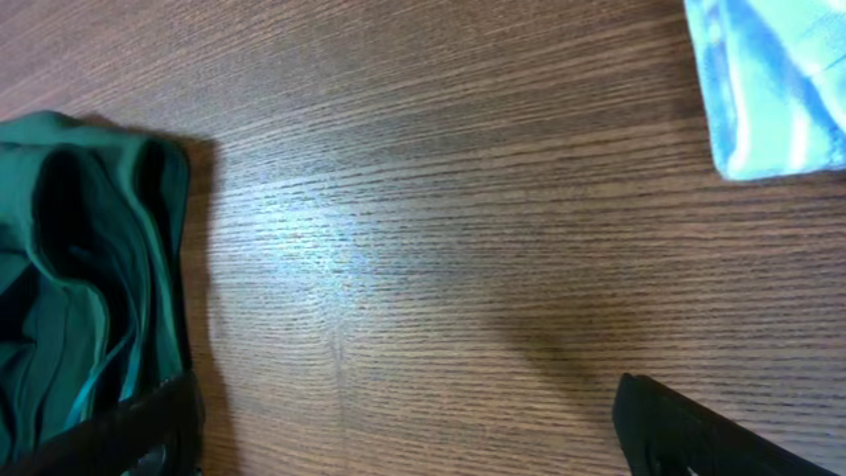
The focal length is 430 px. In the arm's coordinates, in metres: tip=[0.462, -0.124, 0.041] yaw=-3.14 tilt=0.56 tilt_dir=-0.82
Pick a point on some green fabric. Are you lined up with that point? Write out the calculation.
Green fabric: at (93, 179)
Going straight down, the gripper lands at: (480, 338)
Offset right in the picture ≈ -0.169 m
Offset up in the picture ≈ 0.057 m
Picture right, in the arm's axes = (cos(yaw), sin(yaw)) = (cos(-3.14), sin(-3.14)) = (-1.000, -0.002)
Picture up, in the arm's axes = (-sin(yaw), cos(yaw)) = (0.002, -1.000)
Move = offset right × picture right + offset up × picture up = -0.169 × (-1.000, -0.002) + 0.057 × (0.002, -1.000) = (0.169, -0.057) m
New position = tip + move = (0.462, -0.124) + (0.169, -0.057) = (0.631, -0.181) m
Length of the move = √(0.169² + (-0.057)²) = 0.178 m
Lined up (within 0.02 m)? 0.178 ≥ 0.02, so no
